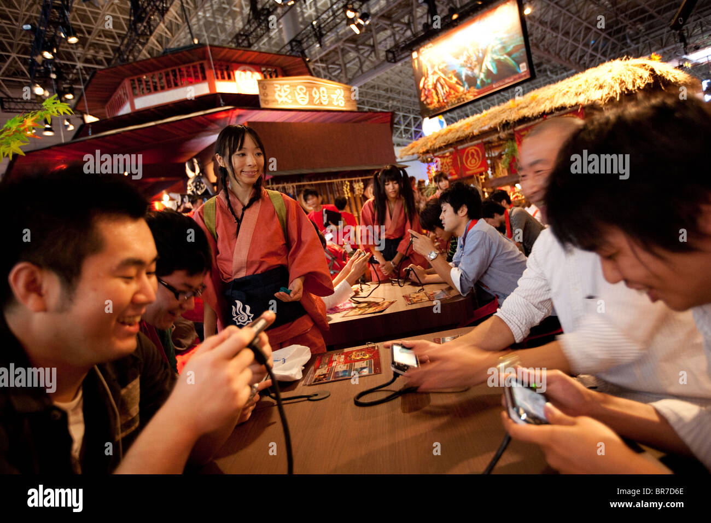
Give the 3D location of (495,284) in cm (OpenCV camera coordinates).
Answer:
(96, 16, 265)

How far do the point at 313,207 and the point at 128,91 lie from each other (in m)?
6.39

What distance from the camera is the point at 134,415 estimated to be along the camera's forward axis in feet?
3.53

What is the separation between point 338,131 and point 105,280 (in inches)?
301

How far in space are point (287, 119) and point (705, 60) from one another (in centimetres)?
1894

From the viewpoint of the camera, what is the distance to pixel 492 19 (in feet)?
23.6

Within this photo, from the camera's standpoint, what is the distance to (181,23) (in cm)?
1250

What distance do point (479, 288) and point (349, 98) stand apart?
5.81 metres

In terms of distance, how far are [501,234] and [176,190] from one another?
11938mm

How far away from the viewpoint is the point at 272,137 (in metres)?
7.07

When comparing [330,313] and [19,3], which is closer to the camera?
[330,313]

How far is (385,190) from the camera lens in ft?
13.4

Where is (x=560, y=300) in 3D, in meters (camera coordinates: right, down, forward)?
(0.72, 0.14, 1.35)

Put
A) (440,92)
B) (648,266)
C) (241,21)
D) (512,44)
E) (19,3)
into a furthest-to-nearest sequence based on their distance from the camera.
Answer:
(241,21)
(19,3)
(440,92)
(512,44)
(648,266)

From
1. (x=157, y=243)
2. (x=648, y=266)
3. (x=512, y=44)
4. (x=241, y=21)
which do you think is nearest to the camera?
(x=648, y=266)

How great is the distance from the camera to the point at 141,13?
9531mm

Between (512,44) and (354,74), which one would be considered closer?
(512,44)

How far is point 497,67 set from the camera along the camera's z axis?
23.6 feet

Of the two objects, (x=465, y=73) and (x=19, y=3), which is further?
(x=19, y=3)

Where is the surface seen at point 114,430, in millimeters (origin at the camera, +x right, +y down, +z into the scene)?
(-587, 412, 941)

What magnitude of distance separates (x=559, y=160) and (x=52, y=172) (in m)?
1.06

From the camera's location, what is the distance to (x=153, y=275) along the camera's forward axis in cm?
96

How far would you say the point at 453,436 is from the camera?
0.92 metres
